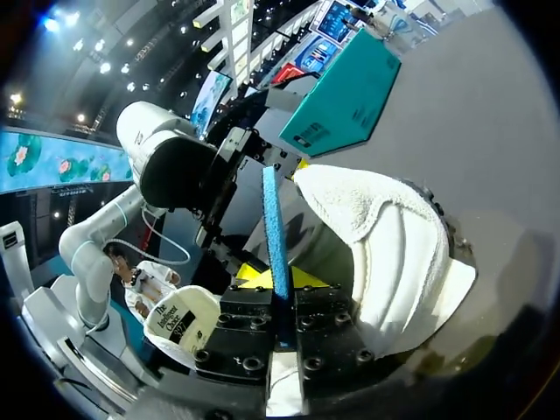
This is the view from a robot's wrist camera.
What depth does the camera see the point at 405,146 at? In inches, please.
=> 8.1 inches
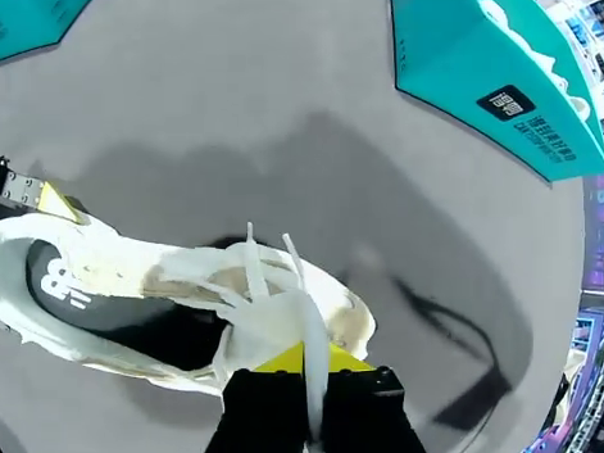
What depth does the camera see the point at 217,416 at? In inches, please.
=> 7.4 inches
